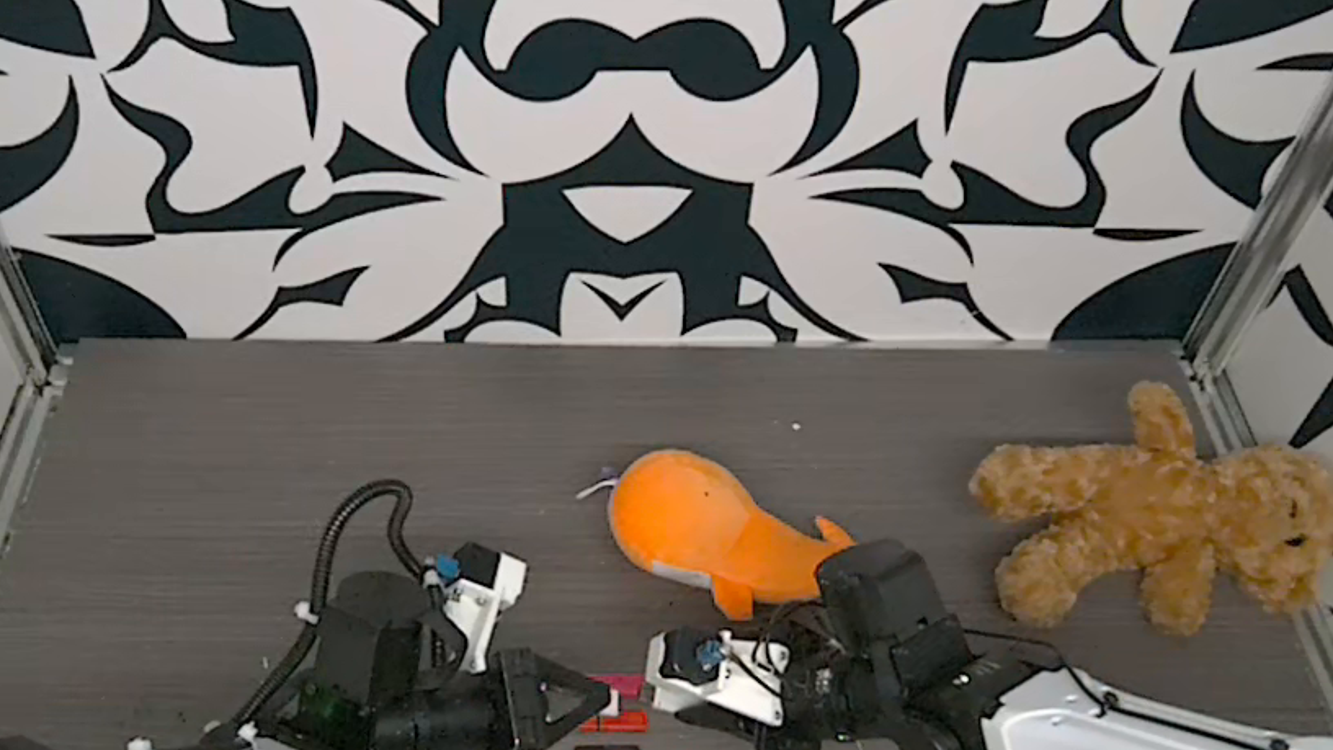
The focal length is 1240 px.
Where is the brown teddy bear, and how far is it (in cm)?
(1261, 523), 100.0 cm
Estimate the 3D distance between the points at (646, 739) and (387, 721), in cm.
26.8
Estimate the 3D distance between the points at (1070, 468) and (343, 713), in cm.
64.0
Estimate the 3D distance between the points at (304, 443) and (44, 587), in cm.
26.8
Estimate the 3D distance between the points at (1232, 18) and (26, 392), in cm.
115.5
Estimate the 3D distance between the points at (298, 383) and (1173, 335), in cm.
89.1
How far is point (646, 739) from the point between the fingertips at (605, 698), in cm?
10.9
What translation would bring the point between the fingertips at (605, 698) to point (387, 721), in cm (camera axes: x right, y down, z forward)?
-13.8, -0.4, -10.7
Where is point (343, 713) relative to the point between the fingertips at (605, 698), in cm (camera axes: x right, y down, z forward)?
-15.9, -1.6, -14.1
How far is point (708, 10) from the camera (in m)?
0.993
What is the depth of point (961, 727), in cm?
66.3
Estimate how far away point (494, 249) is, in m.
1.182
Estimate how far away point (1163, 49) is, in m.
1.024
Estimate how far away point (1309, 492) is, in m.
1.015
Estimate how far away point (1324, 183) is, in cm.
109.0
